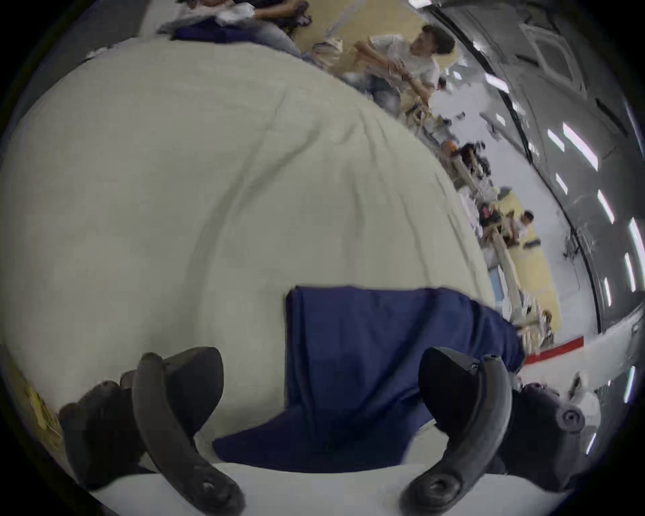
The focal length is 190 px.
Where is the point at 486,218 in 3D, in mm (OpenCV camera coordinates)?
(2897, -715, 2500)

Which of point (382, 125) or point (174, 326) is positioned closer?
point (174, 326)

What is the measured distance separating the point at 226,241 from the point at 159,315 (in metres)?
0.077

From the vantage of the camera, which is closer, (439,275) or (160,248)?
(160,248)

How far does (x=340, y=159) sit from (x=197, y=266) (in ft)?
0.855

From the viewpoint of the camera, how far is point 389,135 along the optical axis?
54.0 centimetres

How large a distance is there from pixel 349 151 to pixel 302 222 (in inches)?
8.42

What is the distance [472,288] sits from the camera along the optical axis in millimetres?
406

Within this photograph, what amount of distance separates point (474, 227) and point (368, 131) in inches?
38.39

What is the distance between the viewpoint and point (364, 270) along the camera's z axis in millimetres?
207

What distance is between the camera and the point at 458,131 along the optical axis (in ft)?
16.522

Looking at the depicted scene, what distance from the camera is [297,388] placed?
125mm

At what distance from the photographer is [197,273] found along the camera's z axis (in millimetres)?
118

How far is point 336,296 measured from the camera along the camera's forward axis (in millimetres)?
171

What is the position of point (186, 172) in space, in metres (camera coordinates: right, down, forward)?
(-0.128, -0.082, 0.139)

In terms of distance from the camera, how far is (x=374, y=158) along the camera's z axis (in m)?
0.359

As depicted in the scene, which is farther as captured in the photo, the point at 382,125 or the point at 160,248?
the point at 382,125

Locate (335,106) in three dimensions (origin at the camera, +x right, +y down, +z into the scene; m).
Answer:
(0.035, -0.406, 0.404)

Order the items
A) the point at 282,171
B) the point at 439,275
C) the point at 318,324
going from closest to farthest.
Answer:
the point at 318,324
the point at 282,171
the point at 439,275

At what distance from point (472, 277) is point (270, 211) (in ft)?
1.840

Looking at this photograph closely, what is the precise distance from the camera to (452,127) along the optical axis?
503.7cm

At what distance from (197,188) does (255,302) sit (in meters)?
0.115

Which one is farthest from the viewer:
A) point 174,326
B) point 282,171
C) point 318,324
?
point 282,171
